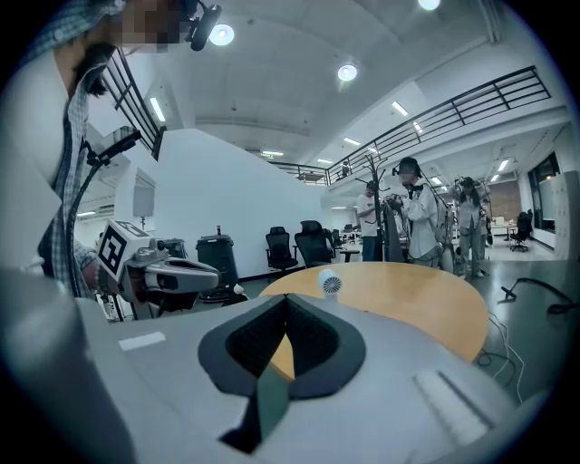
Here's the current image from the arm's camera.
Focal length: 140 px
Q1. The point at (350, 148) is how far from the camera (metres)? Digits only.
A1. 5.55

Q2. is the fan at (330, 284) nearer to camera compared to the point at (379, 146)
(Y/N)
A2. Y

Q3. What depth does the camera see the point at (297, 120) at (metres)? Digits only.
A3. 4.26

